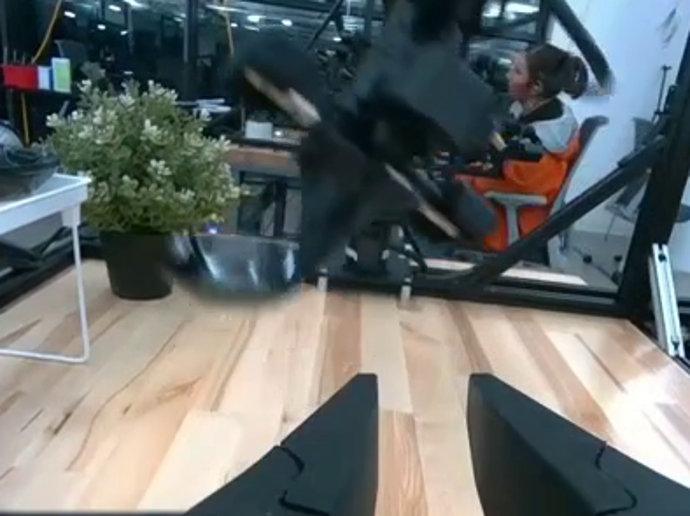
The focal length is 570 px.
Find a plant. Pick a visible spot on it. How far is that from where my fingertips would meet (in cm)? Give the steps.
Where the fingertips would meet: pixel (427, 404), depth ≈ 11.0 cm
Plant: pixel (128, 140), depth ≈ 53.4 cm
Ahead = object depth - fingertip depth = 53.4 - 11.0 = 42.4 cm
Right of the fingertips ≈ -24.3 cm
Down from the fingertips ≈ -17.5 cm
Straight-line distance = √(ahead² + right² + down²) = √(42.4² + (-24.3)² + (-17.5)²) = 51.9 cm
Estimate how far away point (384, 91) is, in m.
0.30
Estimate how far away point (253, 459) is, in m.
0.39
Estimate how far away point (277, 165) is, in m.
2.02
